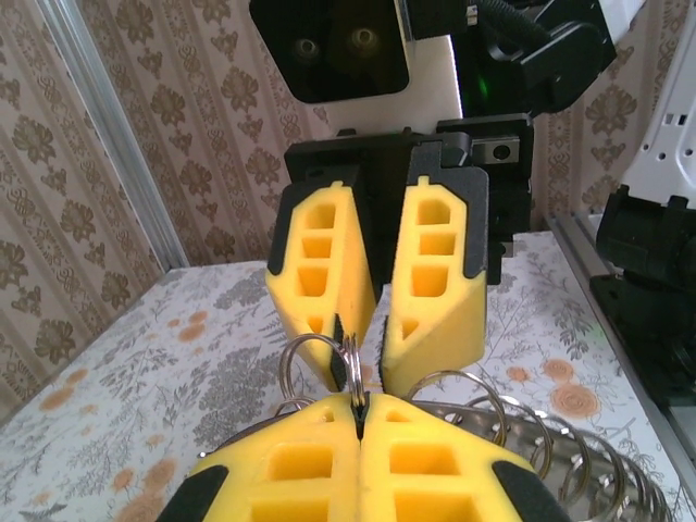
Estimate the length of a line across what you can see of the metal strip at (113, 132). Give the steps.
True size ~ 5.5 cm
Edges: (101, 138), (130, 125)
Apparent size = sqrt((130 - 101)**2 + (138 - 125)**2) = 32 px
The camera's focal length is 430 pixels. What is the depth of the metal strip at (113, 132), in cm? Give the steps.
Distance = focal length * true size / apparent size = 430 * 5.5 / 32 = 73.9 cm
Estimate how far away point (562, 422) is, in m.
0.338
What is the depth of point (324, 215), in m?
0.143
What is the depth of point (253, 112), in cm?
71.6
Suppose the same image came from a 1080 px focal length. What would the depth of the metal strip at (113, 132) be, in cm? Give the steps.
Distance = focal length * true size / apparent size = 1080 * 5.5 / 32 = 185.6 cm
